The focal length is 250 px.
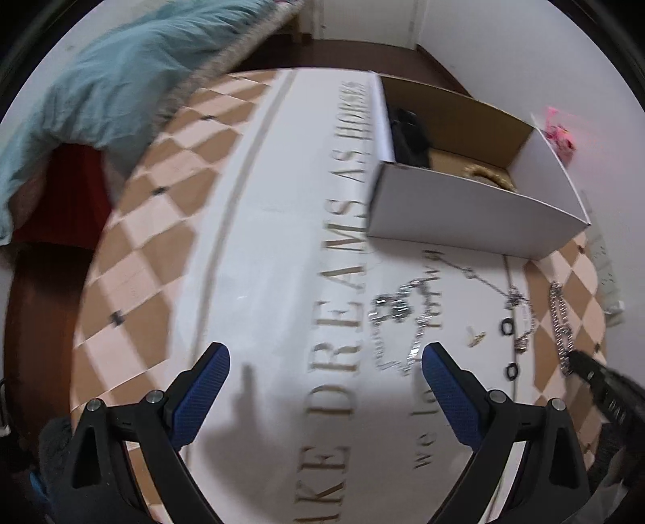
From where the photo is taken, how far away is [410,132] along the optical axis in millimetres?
179

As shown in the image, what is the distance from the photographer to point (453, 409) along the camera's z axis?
0.074 metres

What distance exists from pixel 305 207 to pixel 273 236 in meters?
0.033

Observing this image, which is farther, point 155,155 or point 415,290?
point 155,155

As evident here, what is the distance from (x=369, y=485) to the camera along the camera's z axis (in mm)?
108

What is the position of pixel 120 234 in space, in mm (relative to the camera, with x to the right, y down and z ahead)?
(-186, -36, 168)

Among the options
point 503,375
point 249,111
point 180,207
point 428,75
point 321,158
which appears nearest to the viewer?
point 503,375

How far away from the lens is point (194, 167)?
19.5cm

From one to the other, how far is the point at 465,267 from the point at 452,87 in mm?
1722

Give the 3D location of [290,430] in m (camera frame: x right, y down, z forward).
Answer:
(-0.019, 0.090, 0.122)

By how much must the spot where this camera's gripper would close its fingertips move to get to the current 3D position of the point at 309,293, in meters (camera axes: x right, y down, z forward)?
(-0.009, -0.023, 0.023)

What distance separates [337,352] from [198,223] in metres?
0.139

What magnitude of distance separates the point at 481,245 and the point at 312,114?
209mm

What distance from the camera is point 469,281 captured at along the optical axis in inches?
6.24

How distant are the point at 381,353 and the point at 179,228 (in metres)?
0.172

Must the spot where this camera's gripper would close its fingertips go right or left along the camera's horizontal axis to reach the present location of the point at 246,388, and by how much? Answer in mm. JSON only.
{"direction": "left", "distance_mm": 45}

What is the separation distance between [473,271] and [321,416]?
145mm

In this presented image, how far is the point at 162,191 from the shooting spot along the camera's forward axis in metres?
0.185

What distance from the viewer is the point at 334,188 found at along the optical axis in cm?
18.5

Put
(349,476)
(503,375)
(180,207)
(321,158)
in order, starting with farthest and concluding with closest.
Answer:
1. (321,158)
2. (180,207)
3. (503,375)
4. (349,476)

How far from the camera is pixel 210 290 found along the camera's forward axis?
0.499 feet

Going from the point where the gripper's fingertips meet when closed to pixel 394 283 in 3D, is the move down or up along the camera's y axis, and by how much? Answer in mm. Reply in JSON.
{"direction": "up", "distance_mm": 28}

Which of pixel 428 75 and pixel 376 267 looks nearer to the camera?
pixel 376 267

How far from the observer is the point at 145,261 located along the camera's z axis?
0.520 ft

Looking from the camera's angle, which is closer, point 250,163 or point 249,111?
point 250,163

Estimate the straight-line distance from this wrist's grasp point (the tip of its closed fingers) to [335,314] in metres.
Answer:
0.022

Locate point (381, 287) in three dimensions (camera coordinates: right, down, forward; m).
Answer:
(0.037, 0.009, 0.155)
